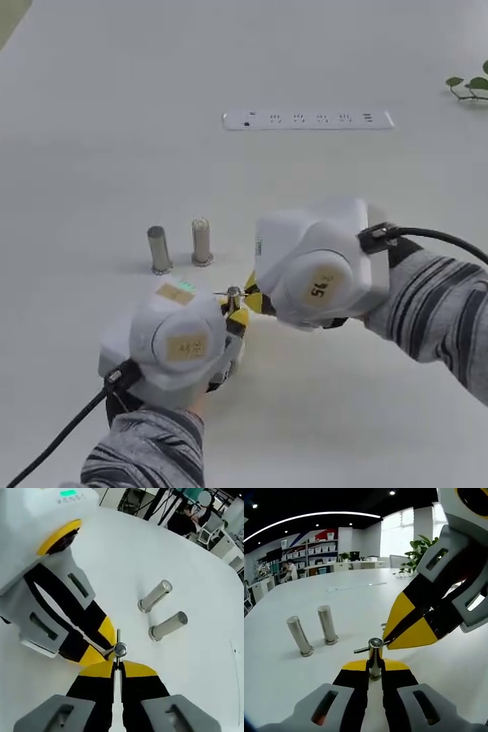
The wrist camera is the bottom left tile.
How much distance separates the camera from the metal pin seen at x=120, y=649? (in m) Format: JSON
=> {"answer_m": 0.129}
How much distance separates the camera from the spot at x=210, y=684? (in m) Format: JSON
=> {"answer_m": 0.228}
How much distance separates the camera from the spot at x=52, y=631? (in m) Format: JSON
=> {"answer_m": 0.098}
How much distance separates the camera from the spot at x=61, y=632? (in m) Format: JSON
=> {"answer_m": 0.104}
